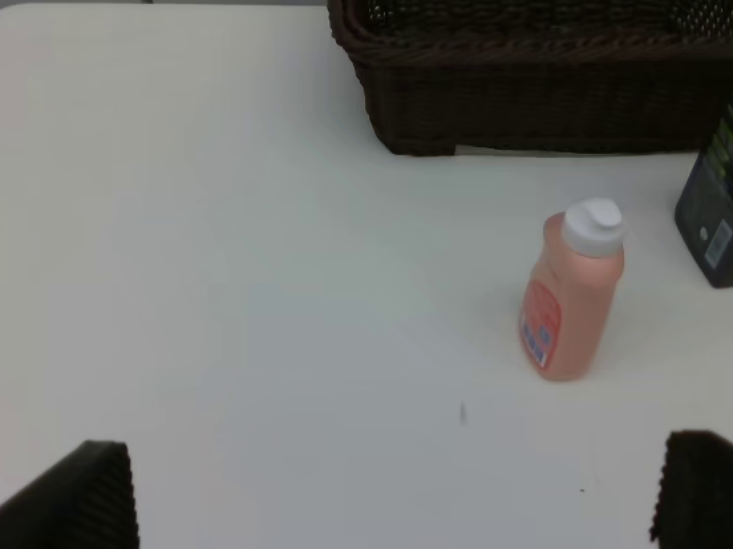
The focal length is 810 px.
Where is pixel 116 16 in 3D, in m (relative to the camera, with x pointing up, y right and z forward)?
(0.211, -0.204, 0.659)

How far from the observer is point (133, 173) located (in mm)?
542

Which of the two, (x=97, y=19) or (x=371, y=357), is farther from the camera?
(x=97, y=19)

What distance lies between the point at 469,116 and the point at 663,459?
241 mm

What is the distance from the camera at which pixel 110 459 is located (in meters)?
0.10

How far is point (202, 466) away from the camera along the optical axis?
1.338 ft

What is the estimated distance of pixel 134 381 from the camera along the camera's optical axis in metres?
0.44

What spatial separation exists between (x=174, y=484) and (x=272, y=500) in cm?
4.9

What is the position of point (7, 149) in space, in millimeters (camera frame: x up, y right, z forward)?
(86, -245, 554)

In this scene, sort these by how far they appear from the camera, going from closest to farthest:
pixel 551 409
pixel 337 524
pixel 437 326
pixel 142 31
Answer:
1. pixel 337 524
2. pixel 551 409
3. pixel 437 326
4. pixel 142 31

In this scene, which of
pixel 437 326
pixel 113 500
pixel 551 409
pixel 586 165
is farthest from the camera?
pixel 586 165

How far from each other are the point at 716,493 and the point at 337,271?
0.40 m

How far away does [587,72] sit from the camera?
49.0cm

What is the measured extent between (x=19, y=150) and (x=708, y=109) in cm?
45.7

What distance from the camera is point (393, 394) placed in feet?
1.43

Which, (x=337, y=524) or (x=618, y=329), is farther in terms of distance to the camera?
(x=618, y=329)

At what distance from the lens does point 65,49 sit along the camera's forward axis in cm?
62.8

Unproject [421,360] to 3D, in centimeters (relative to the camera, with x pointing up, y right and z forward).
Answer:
(-4.8, 3.1, 45.0)

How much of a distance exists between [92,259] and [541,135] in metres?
0.30

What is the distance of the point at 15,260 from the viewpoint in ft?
1.61

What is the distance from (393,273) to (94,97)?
271 millimetres

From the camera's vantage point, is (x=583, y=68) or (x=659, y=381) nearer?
(x=659, y=381)

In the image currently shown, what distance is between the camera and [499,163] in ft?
1.82
